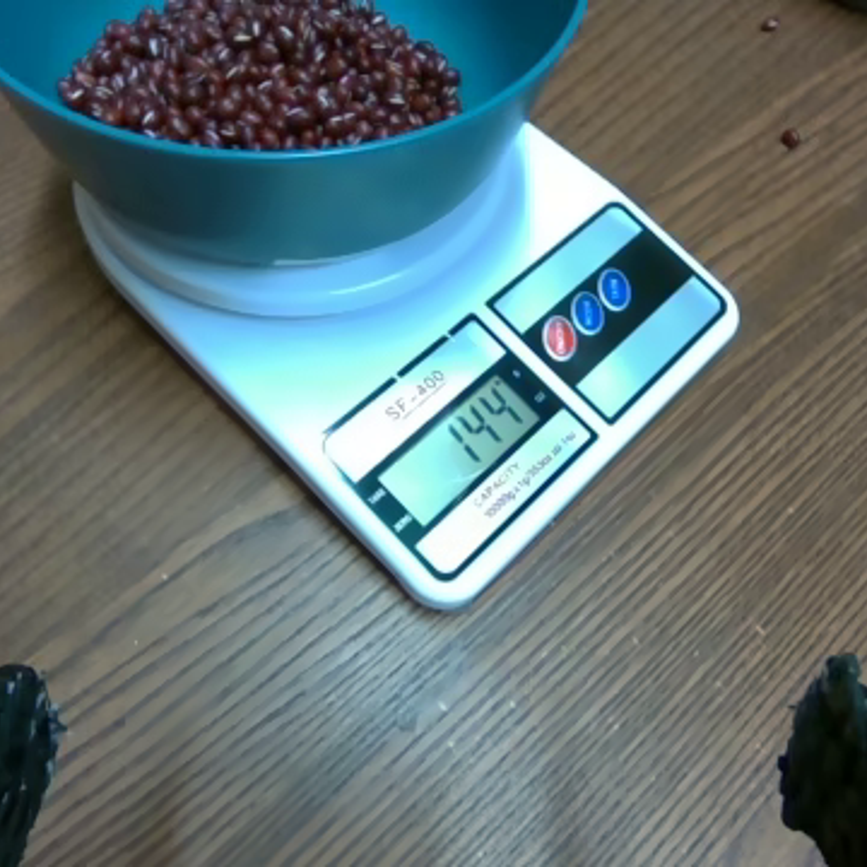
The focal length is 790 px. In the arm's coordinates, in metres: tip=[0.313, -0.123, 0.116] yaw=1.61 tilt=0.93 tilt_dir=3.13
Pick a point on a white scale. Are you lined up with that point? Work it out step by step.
White scale: at (458, 396)
Going straight down, the gripper lands at: (398, 779)
Offset right in the picture ≈ 0.014 m
Offset up in the picture ≈ 0.107 m
Picture right, in the arm's axes = (cos(yaw), sin(yaw)) = (cos(1.61), sin(1.61)) = (-0.039, 0.999)
Picture up, in the arm's axes = (-sin(yaw), cos(yaw)) = (-0.999, -0.039)
Move = offset right × picture right + offset up × picture up = 0.014 × (-0.039, 0.999) + 0.107 × (-0.999, -0.039) = (-0.107, 0.010) m
Goal = tip + move = (0.313, -0.123) + (-0.107, 0.010) = (0.206, -0.113) m
Length of the move = √((-0.107)² + 0.010²) = 0.107 m
Lined up (within 0.02 m)? 0.107 ≥ 0.02, so no
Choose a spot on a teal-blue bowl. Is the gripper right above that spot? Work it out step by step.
Teal-blue bowl: at (266, 121)
Going straight down, the gripper lands at: (398, 779)
Offset right in the picture ≈ -0.046 m
Offset up in the picture ≈ 0.173 m
Picture right, in the arm's axes = (cos(yaw), sin(yaw)) = (cos(1.61), sin(1.61)) = (-0.039, 0.999)
Picture up, in the arm's axes = (-sin(yaw), cos(yaw)) = (-0.999, -0.039)
Move = offset right × picture right + offset up × picture up = -0.046 × (-0.039, 0.999) + 0.173 × (-0.999, -0.039) = (-0.171, -0.053) m
Goal = tip + move = (0.313, -0.123) + (-0.171, -0.053) = (0.142, -0.176) m
Length of the move = √((-0.171)² + (-0.053)²) = 0.179 m
Lined up (within 0.02 m)? 0.179 ≥ 0.02, so no
